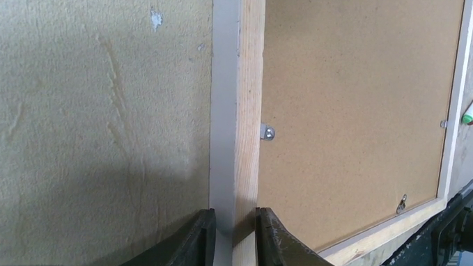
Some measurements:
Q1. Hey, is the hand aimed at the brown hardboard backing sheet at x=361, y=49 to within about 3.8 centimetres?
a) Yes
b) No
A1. b

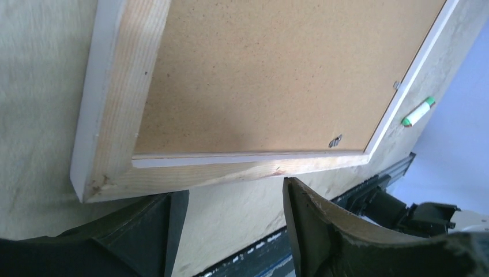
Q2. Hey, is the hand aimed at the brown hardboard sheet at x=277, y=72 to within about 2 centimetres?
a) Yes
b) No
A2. b

